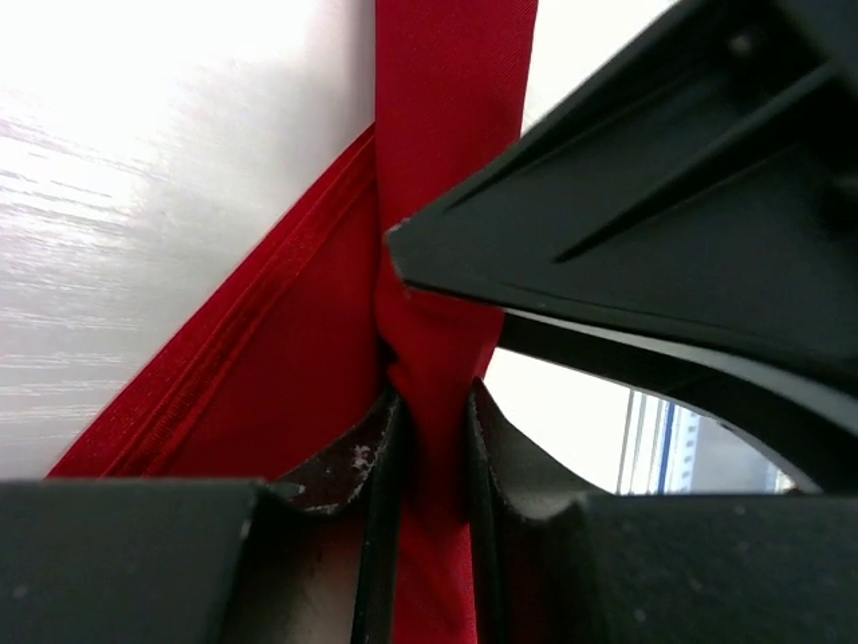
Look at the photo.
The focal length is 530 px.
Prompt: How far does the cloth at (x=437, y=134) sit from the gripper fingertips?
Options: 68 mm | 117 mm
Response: 68 mm

